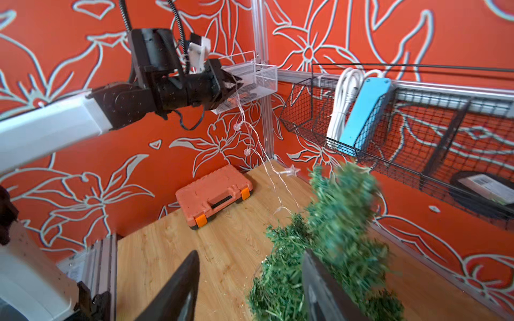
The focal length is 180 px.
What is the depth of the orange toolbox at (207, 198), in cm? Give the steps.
Real size: about 26.5 cm
Opposite edges: (182, 212), (246, 178)
Size in pixels = sqrt((246 - 182)^2 + (212 - 178)^2) = 72 px
Distance = focal length * real size / size in pixels = 180 * 26.5 / 72 = 66.2 cm
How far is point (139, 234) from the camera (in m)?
0.656
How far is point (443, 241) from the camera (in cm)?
44.3
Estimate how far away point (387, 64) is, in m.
0.377
